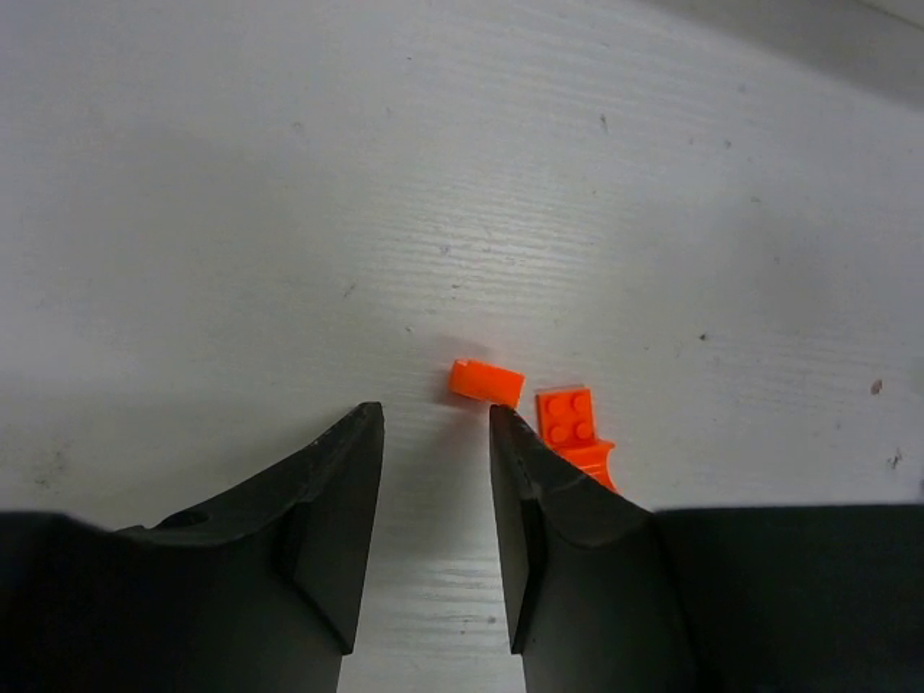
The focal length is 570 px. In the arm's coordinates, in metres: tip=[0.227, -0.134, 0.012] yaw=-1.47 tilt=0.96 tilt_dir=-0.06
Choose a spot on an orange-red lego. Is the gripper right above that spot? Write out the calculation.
Orange-red lego: at (472, 378)
Where the gripper would land: (436, 414)
Offset right in the image ≈ 0.009 m
Offset up in the image ≈ 0.009 m
Image right, in the arm's axes = (cos(yaw), sin(yaw)) = (cos(-1.47), sin(-1.47)) = (0.101, -0.995)
Image up, in the arm's axes = (-sin(yaw), cos(yaw)) = (0.995, 0.101)
Move = offset right · image right + offset up · image up = 0.009 · (0.101, -0.995) + 0.009 · (0.995, 0.101) = (0.010, -0.008) m
New position = tip + move = (0.227, -0.134) + (0.010, -0.008) = (0.237, -0.142) m
Length of the move = √(0.010² + (-0.008)²) = 0.013 m
Lined up (within 0.02 m)? 0.013 < 0.02, so yes
